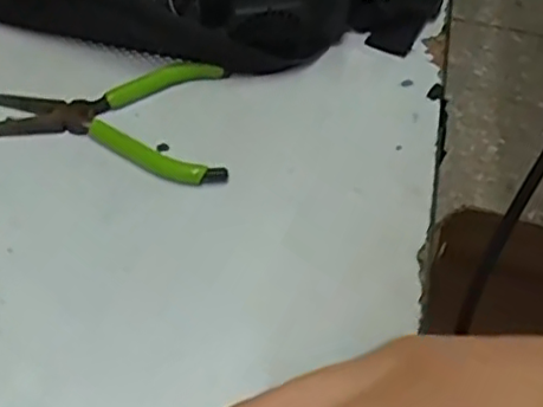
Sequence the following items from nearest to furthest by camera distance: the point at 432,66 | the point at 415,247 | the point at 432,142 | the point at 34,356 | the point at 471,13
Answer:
the point at 34,356
the point at 415,247
the point at 432,142
the point at 432,66
the point at 471,13

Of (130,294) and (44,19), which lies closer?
(130,294)

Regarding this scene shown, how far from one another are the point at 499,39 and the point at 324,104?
4.584 ft

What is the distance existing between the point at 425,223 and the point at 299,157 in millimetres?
66

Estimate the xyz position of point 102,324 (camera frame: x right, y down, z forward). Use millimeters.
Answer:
(-65, 47, 281)

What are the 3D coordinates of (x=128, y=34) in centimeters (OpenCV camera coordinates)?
(-7.3, -8.6, 37.1)

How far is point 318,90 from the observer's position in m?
0.373

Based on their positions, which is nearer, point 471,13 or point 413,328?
point 413,328

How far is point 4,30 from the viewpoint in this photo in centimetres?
38.6

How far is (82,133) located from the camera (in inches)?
13.46

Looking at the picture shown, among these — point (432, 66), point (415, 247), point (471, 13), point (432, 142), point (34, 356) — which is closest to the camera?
point (34, 356)

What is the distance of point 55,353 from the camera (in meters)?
0.270

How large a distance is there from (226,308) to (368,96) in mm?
146

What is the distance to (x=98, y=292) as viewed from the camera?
29.0 centimetres

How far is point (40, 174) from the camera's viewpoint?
0.325 meters

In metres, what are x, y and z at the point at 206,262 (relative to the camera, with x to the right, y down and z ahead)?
(-0.028, 0.025, 0.308)

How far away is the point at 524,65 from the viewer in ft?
5.122

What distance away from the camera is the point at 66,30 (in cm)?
37.7

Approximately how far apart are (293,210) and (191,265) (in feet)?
0.179

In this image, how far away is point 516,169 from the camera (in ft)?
4.293

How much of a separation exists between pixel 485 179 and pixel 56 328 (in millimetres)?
1152

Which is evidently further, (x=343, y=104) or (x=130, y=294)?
(x=343, y=104)

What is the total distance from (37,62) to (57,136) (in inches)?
2.13
